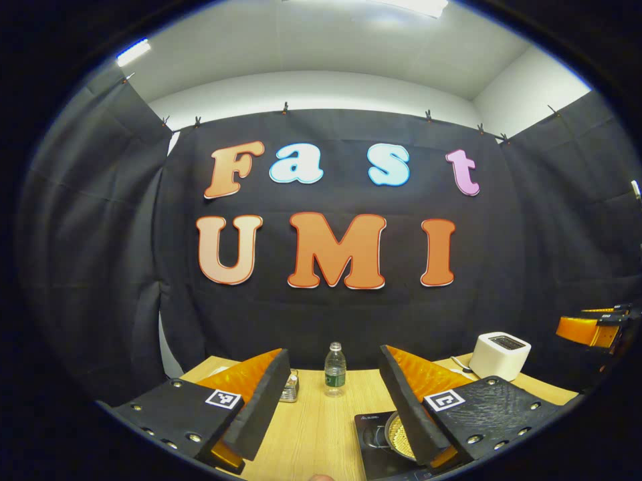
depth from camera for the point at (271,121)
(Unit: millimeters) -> 862 millimeters from the camera.
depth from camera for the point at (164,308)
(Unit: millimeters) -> 730 millimeters from the camera.
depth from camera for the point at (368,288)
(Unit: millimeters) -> 776 millimeters from the camera.
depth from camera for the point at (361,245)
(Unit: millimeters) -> 786 millimeters from the camera.
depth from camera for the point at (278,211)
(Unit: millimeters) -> 811 millimeters from the camera.
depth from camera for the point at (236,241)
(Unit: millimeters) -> 810 millimeters from the camera.
